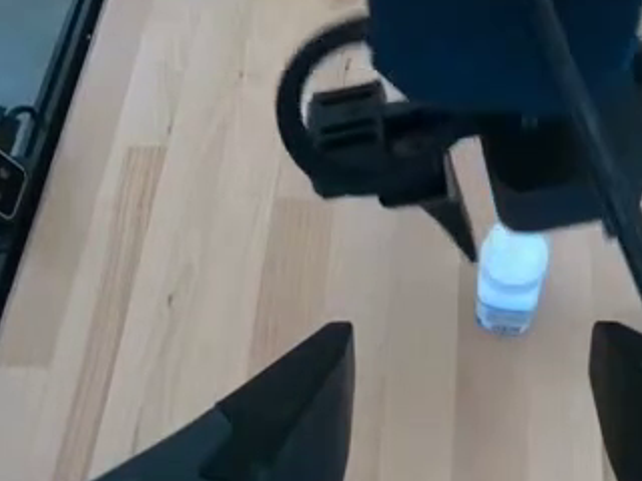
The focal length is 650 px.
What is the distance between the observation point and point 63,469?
452 mm

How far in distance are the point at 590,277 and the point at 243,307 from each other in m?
0.246

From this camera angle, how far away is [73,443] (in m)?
0.458

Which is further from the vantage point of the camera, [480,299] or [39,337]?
[39,337]

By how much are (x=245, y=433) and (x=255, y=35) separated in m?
0.546

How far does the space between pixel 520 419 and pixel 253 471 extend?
0.383 metres

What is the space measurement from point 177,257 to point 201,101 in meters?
0.140

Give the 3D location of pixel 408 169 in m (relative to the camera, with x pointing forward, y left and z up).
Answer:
(0.253, -0.035, 0.028)

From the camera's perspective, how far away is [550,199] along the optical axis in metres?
0.198

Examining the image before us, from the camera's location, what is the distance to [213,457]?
2.51 inches

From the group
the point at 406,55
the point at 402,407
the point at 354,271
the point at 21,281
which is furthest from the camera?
the point at 21,281

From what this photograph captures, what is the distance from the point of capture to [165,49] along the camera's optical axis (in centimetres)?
58.5

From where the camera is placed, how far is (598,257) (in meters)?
0.440

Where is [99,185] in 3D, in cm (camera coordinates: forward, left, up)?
(53.9, 17.2, 4.4)

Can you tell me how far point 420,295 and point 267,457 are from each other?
0.397 meters

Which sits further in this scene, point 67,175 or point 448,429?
point 67,175

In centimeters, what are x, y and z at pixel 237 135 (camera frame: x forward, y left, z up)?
(53.6, 6.5, 8.5)

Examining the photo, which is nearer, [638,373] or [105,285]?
[638,373]

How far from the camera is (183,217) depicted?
513 mm

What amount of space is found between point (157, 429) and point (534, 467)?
0.811 ft

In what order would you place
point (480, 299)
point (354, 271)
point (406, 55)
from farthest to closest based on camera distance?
1. point (354, 271)
2. point (480, 299)
3. point (406, 55)

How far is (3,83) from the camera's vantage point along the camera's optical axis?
1.746 m

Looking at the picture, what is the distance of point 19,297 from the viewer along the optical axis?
1.679 feet
